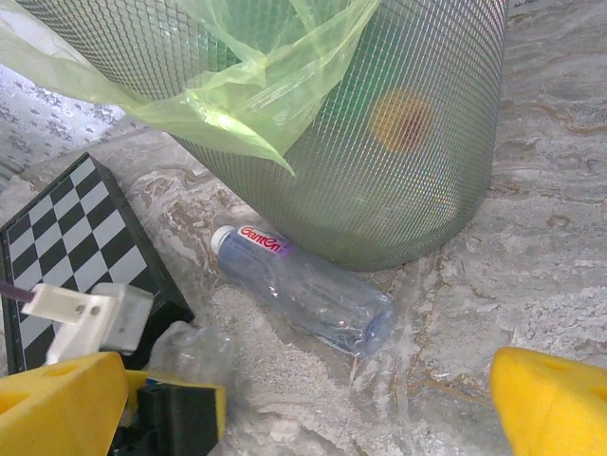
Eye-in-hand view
Operator: In image terms, is the needed movement of the yellow cap @ (403, 118) to the left or to the right to align it with the gripper? Answer in JSON.
Robot: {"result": "left"}
Operator: The labelled bottle @ (303, 283) is the target. Does the yellow cap @ (403, 118) need to go farther from the camera or closer to it to reach it? Answer with one word. Answer in JSON.
Robot: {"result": "farther"}
Operator: Please indicate whether the robot's gripper is to the left or right of the thin green bag @ (257, 85) in the image. Answer in JSON.
Robot: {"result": "right"}
Operator: The thin green bag @ (257, 85) is where the labelled bottle @ (303, 283) needs to go. Does it have to move closer to the camera or farther from the camera? Answer in JSON.
Robot: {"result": "closer"}
Operator: In the picture, would the labelled bottle @ (303, 283) be moved right or left to get to the yellow cap @ (403, 118)? Answer in JSON.
Robot: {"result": "right"}
